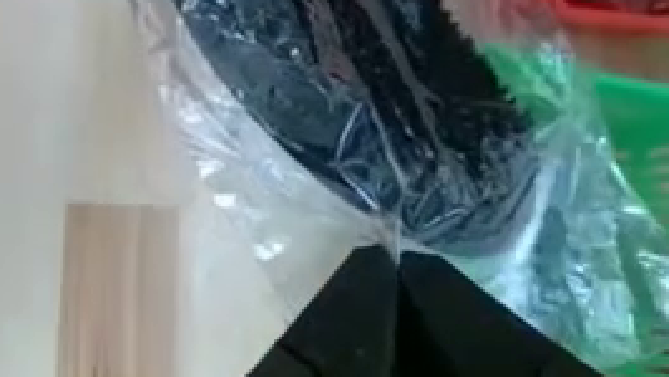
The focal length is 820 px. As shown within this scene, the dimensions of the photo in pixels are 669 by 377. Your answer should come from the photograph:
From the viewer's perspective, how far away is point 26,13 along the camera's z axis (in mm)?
262

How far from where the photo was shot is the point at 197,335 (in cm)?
28.1

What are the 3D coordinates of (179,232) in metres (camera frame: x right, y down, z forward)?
(-0.053, 0.015, 0.279)

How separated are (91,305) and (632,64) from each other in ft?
0.84

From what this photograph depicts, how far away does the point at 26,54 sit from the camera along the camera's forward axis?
0.858 feet

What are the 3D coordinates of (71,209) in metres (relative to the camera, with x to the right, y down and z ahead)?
(-0.086, 0.007, 0.265)

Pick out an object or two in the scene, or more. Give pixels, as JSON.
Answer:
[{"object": "flat black round disc", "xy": [303, 46]}]

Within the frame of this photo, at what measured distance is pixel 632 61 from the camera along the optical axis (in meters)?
0.37

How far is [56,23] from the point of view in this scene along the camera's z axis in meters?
0.27

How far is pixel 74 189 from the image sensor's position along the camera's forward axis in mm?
266

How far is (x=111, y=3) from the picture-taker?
27.4 centimetres

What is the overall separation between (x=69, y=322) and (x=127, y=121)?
0.07 meters

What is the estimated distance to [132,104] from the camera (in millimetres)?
276
